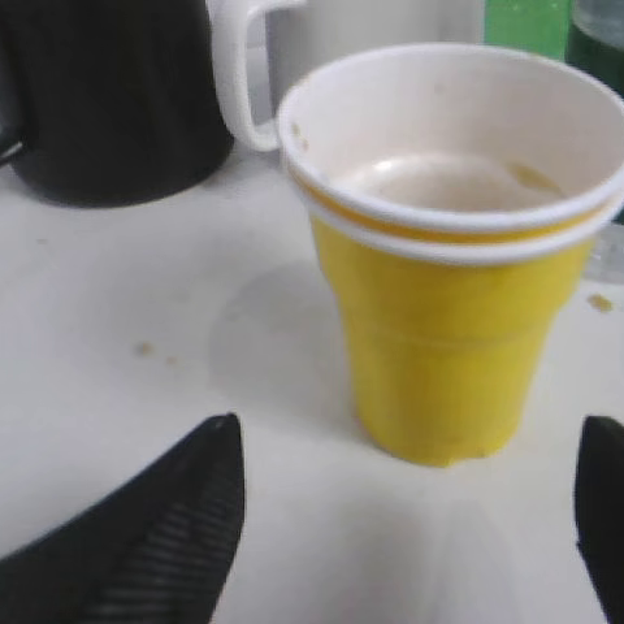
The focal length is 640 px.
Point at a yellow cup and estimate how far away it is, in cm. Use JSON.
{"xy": [460, 260], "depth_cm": 10.8}
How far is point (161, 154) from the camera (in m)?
0.245
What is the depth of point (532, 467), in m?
0.164
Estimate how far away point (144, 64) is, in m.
0.227
